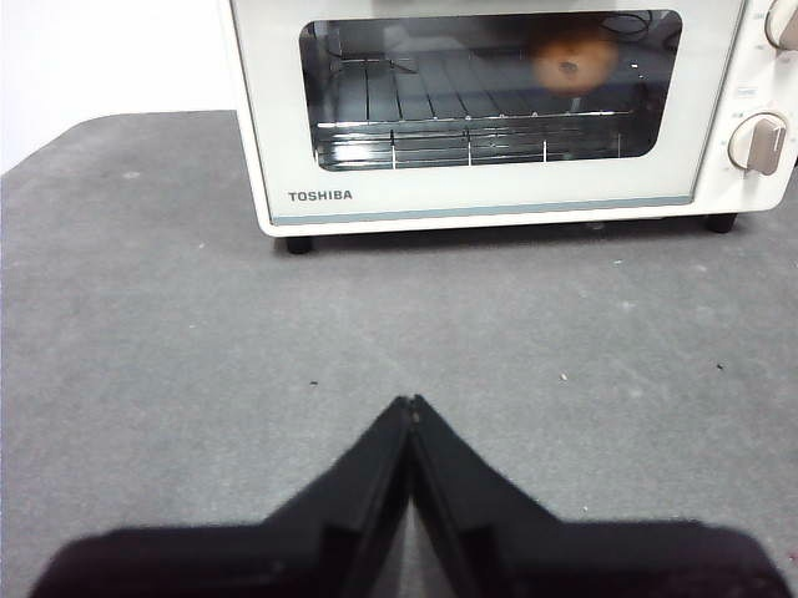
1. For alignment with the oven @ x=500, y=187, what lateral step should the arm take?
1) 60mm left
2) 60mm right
2) 60mm right
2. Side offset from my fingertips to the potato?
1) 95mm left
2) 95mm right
2) 95mm right
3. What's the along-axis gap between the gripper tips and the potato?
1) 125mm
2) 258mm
2) 258mm
